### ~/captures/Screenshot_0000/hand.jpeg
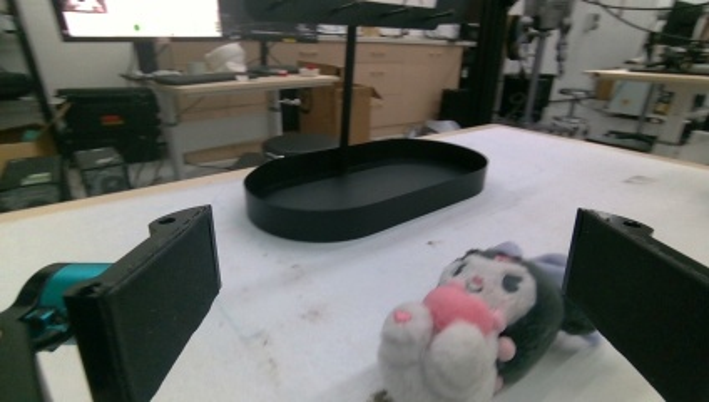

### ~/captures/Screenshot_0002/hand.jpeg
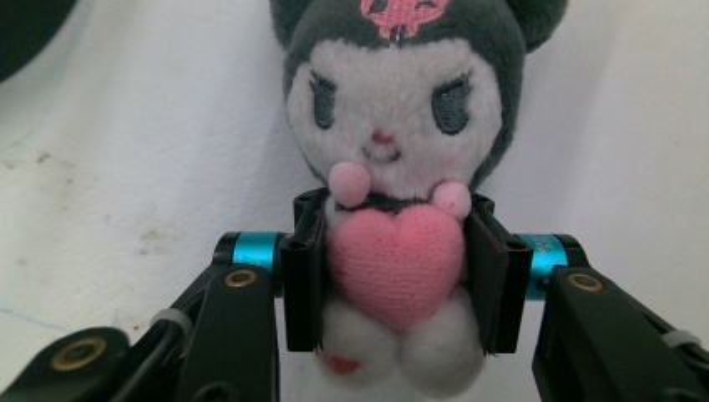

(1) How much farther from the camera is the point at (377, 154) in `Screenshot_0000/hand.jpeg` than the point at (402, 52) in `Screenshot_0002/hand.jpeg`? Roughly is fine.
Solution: 0.4 m.
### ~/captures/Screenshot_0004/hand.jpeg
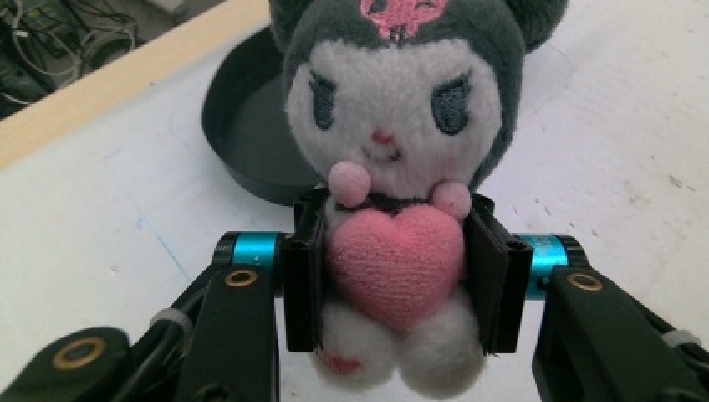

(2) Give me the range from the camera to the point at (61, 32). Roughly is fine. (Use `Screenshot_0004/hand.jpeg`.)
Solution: 1.3 m.
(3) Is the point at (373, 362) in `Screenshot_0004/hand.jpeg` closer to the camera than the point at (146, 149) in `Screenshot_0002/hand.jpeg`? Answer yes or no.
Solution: Yes.
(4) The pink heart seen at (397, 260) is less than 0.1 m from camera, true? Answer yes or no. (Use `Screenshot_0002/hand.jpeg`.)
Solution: Yes.
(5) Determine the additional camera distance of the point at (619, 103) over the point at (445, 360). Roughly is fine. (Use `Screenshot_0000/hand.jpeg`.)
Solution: 3.7 m.
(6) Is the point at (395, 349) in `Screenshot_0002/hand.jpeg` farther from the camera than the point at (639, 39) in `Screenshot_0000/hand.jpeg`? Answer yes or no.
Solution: No.
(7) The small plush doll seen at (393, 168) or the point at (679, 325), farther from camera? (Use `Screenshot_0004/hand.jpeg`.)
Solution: The point at (679, 325).
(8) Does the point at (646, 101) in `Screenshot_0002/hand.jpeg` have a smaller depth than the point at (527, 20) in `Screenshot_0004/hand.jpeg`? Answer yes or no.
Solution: No.
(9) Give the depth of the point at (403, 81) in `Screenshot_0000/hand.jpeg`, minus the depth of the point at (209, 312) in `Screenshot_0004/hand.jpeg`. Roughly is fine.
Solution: 3.0 m.
